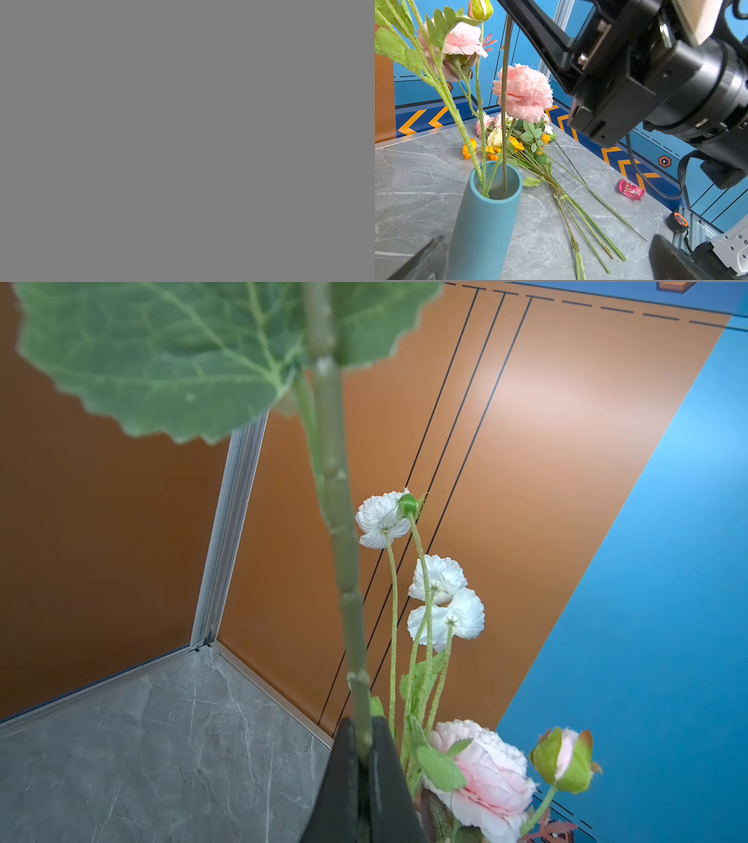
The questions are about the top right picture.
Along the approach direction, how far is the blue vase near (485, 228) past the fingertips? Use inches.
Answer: 5 in
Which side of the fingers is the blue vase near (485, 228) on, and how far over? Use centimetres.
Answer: 8 cm to the left
